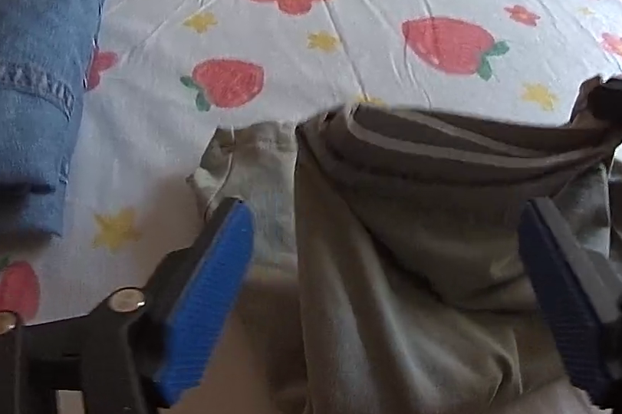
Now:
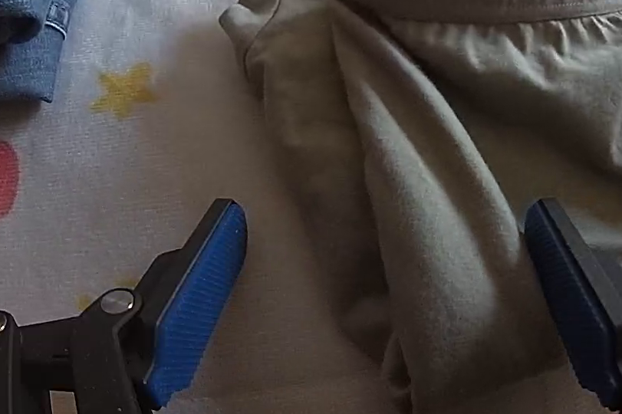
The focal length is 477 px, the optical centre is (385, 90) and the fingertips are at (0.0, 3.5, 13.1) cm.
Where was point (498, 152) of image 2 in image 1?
[398, 277]
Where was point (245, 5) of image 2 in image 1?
[205, 168]
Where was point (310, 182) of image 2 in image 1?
[249, 307]
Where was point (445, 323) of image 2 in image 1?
[347, 395]
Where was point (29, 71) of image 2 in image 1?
[43, 213]
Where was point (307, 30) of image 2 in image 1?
[252, 191]
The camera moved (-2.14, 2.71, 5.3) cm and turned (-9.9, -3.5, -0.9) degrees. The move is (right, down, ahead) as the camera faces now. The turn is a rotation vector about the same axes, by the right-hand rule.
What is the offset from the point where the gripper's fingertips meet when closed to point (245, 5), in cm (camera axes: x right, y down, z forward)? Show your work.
In image 1: (205, 168)
Lens distortion: too large to triangulate
Estimated depth ≈ 15.6 cm
Right of the camera ≈ -4.8 cm
Down from the camera ≈ -2.9 cm
Offset = (right, down, depth) - fingertips = (-4.8, -2.9, 15.6) - (0.0, 3.5, 13.1) = (-4.8, -6.4, 2.5) cm
Between the fingers? no
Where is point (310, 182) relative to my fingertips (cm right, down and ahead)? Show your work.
In image 1: (249, 307)
Lens distortion: too large to triangulate
Estimated depth ≈ 11.6 cm
Right of the camera = (x - centre x) × depth / focal length = (310 - 385) × 11.6 / 477 = -1.8 cm
Down from the camera = (y - centre y) × depth / focal length = (182 - 90) × 11.6 / 477 = 2.2 cm
Offset = (right, down, depth) - fingertips = (-1.8, 2.2, 11.6) - (0.0, 3.5, 13.1) = (-1.8, -1.3, -1.5) cm
Between the fingers? maybe
